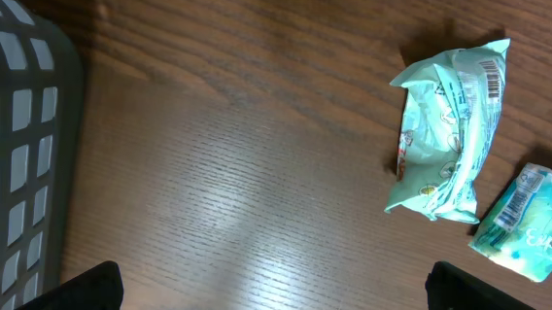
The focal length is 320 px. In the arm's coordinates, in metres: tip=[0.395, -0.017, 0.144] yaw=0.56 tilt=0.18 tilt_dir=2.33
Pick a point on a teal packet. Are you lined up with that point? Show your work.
Teal packet: at (455, 82)
Where the gripper would land: (279, 158)
Error right in the image ≈ 0.102 m
Error up in the image ≈ 0.058 m
Image right, in the arm's axes = (cos(yaw), sin(yaw)) = (cos(0.56), sin(0.56)) = (0.847, 0.531)
Image up, in the arm's axes = (-sin(yaw), cos(yaw)) = (-0.531, 0.847)
Move = error right · image right + error up · image up = 0.102 · (0.847, 0.531) + 0.058 · (-0.531, 0.847) = (0.056, 0.103) m
Target = tip + move = (0.395, -0.017) + (0.056, 0.103) = (0.451, 0.086) m
Length of the move = √(0.056² + 0.103²) = 0.117 m
Lined up (within 0.02 m)? 0.117 ≥ 0.02, so no
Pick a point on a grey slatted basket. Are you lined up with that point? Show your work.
Grey slatted basket: at (20, 70)
Where the gripper would land: (279, 158)
Error right in the image ≈ -0.131 m
Error up in the image ≈ 0.062 m
Image right, in the arm's axes = (cos(yaw), sin(yaw)) = (cos(0.56), sin(0.56)) = (0.847, 0.531)
Image up, in the arm's axes = (-sin(yaw), cos(yaw)) = (-0.531, 0.847)
Move = error right · image right + error up · image up = -0.131 · (0.847, 0.531) + 0.062 · (-0.531, 0.847) = (-0.144, -0.017) m
Target = tip + move = (0.395, -0.017) + (-0.144, -0.017) = (0.251, -0.034) m
Length of the move = √((-0.144)² + (-0.017)²) = 0.145 m
Lined up (within 0.02 m)? 0.145 ≥ 0.02, so no
